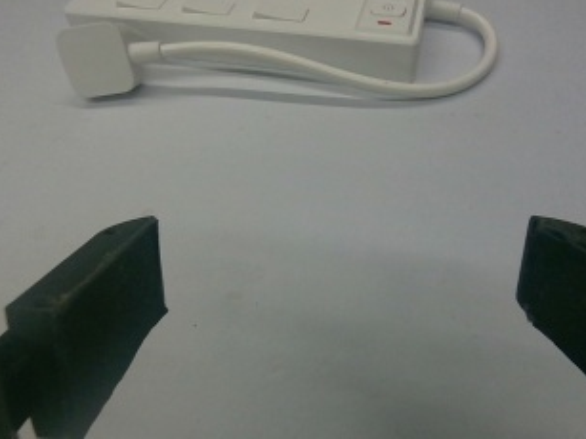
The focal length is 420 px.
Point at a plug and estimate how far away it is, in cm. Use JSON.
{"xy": [92, 62], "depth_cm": 21.9}
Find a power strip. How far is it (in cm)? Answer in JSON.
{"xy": [270, 18], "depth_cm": 22.8}
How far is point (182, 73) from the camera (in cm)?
24.5
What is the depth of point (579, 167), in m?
0.186
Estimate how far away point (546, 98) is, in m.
0.213
